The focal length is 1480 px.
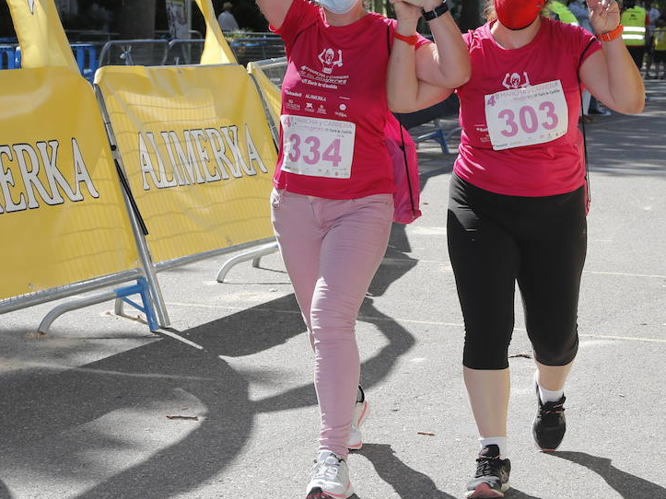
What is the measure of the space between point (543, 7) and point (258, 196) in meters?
4.05

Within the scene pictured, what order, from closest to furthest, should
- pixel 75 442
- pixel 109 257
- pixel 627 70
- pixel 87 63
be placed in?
pixel 627 70, pixel 75 442, pixel 109 257, pixel 87 63

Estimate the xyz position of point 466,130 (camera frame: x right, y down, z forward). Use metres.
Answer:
(0.46, -0.41, 5.06)

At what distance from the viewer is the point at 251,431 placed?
5882mm

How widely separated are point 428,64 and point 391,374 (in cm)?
229

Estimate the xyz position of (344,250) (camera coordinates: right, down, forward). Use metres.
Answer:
(0.04, 0.00, 4.97)

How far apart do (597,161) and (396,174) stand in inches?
459

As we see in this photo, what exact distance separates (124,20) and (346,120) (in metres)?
22.4

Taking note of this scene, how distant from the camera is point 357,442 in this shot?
5.49m

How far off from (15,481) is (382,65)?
193cm

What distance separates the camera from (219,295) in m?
8.80

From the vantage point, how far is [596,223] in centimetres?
1175

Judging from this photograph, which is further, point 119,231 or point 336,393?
point 119,231

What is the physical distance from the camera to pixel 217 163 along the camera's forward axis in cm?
850

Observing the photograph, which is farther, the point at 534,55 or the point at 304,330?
the point at 304,330

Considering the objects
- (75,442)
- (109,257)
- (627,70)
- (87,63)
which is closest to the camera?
(627,70)

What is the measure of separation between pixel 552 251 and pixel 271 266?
196 inches

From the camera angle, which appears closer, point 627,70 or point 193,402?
point 627,70

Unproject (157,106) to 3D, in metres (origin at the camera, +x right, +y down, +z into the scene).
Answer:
(-0.96, -0.78, 8.06)

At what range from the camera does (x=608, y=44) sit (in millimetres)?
4836

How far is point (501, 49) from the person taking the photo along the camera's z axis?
500 centimetres

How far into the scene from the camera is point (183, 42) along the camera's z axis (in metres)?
17.9

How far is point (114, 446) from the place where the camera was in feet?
18.6
